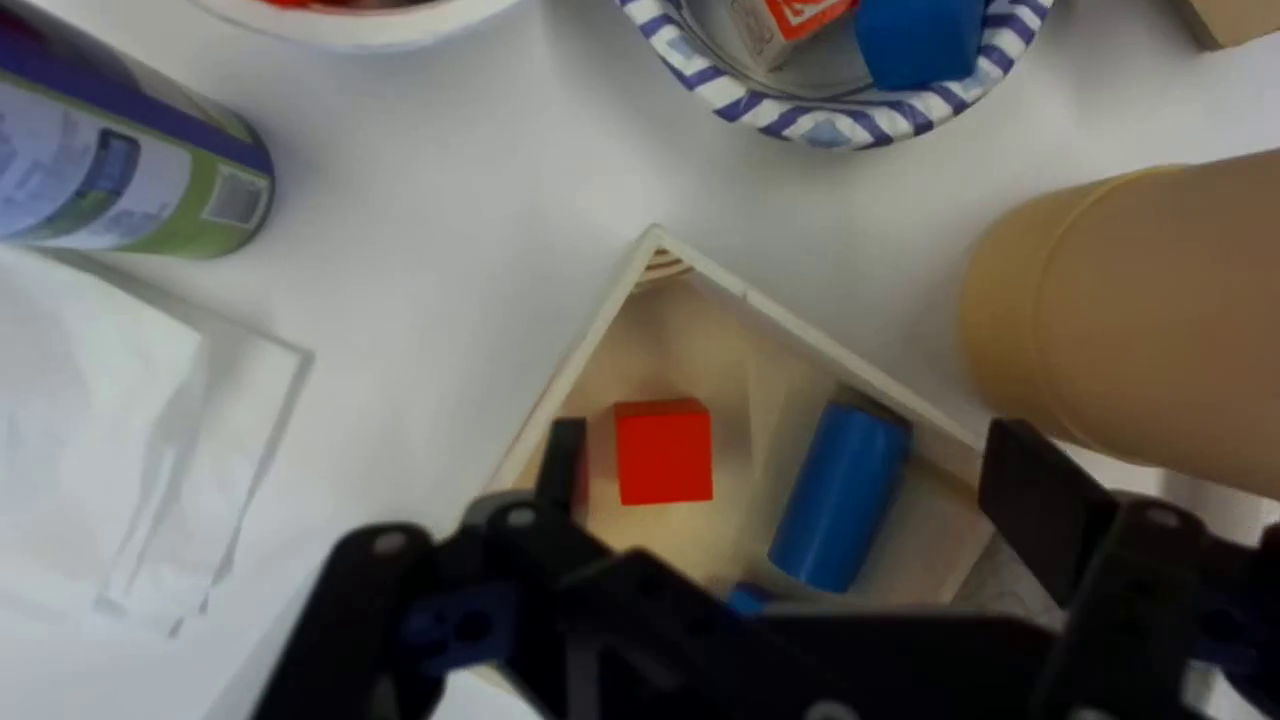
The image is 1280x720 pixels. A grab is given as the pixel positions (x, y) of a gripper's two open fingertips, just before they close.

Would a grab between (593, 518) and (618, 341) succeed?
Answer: No

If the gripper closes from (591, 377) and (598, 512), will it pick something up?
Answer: No

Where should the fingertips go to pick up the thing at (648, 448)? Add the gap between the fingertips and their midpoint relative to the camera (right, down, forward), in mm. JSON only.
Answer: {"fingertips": [[582, 446], [726, 436]], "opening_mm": 51, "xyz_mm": [3, 28, 256]}

